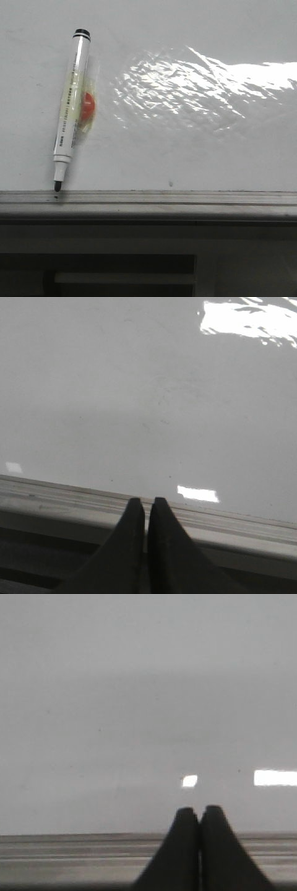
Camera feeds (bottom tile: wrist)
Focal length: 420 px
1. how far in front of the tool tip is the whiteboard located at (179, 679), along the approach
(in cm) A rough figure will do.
It's 7 cm.
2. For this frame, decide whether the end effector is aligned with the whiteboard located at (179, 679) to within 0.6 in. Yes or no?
No
